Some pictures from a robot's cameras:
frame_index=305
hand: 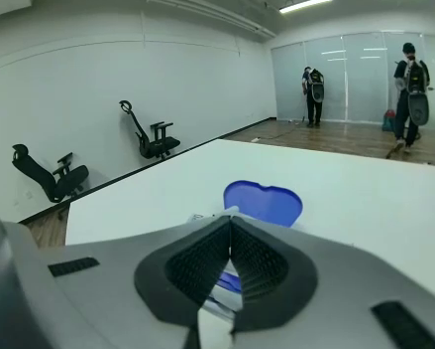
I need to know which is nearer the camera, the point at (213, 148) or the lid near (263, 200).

the lid near (263, 200)

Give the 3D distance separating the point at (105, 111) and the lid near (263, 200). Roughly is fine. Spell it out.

two hundred forty-four centimetres

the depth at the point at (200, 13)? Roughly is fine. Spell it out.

one hundred seventy-six centimetres

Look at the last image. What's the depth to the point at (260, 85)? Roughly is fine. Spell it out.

three hundred sixty-three centimetres

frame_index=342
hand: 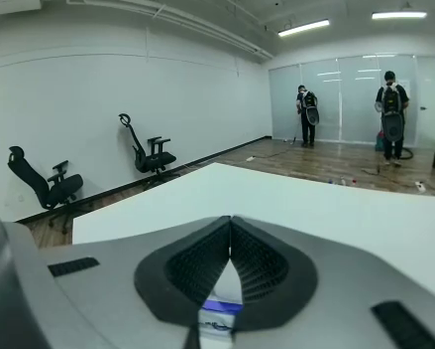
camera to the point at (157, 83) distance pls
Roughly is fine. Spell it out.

two hundred fourteen centimetres

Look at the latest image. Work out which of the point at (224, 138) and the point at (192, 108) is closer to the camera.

the point at (192, 108)

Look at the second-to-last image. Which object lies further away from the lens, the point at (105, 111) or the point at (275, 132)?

the point at (275, 132)

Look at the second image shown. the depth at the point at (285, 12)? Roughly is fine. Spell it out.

one hundred ninety-eight centimetres

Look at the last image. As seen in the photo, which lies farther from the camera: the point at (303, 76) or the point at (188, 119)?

the point at (303, 76)

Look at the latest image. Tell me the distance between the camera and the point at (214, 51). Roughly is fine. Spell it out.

two hundred sixty-eight centimetres

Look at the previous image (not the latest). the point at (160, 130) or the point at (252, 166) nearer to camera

the point at (252, 166)

